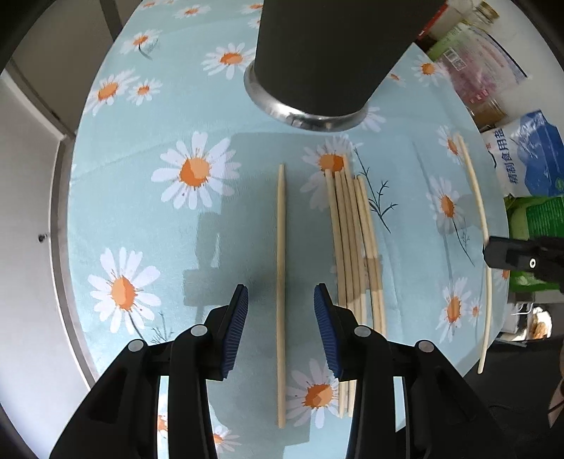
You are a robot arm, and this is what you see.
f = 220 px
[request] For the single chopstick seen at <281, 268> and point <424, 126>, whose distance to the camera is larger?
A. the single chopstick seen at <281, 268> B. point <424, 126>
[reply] B
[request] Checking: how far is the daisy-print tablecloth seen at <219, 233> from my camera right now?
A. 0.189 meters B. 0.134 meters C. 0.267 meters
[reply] B
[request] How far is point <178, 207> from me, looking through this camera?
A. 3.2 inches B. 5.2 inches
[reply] B
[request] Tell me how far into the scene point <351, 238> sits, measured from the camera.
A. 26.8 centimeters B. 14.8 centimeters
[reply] B
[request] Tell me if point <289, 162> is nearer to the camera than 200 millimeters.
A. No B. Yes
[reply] B
